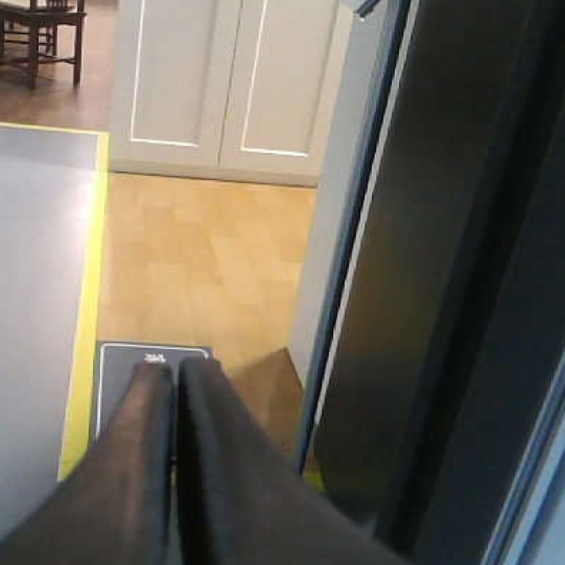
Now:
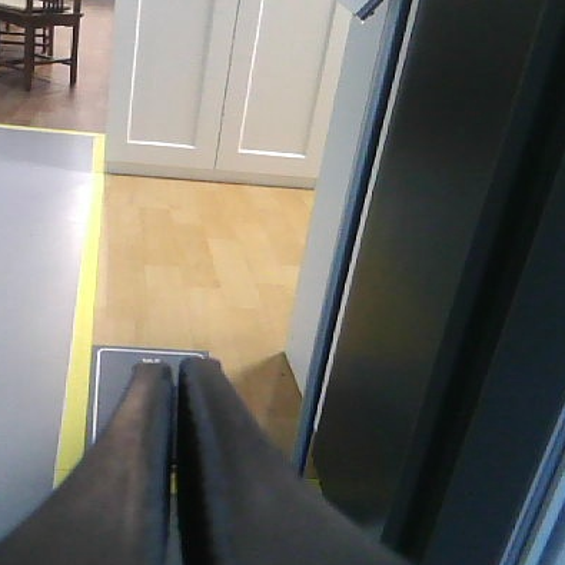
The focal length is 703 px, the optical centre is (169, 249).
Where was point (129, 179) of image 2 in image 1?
[133, 177]
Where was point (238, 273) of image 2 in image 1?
[240, 271]
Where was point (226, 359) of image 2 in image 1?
[228, 356]
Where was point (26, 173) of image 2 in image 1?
[30, 171]
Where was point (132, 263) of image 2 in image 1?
[135, 260]
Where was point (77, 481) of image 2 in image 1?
on the gripper
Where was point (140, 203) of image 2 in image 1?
[144, 201]
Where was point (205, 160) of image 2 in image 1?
[208, 159]
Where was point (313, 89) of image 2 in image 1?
[316, 88]
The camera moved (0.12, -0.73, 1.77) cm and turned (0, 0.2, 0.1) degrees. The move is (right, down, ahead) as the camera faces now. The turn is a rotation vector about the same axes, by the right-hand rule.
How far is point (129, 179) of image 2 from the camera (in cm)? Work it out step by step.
Same point in image 1: (133, 177)
Lens distortion: small
Without the rotation = (133, 177) rotated by (0, -0.2, -0.1) degrees = (130, 177)
Disparity in y = 177 - 179 = -2 px, too small to triangulate
Depth ≈ 291.8 cm
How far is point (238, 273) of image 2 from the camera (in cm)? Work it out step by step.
Same point in image 1: (240, 271)
Lens distortion: small
Without the rotation = (240, 271) rotated by (0, -0.2, -0.1) degrees = (238, 271)
Disparity in y = 271 - 273 = -2 px, too small to triangulate
Depth ≈ 222.8 cm
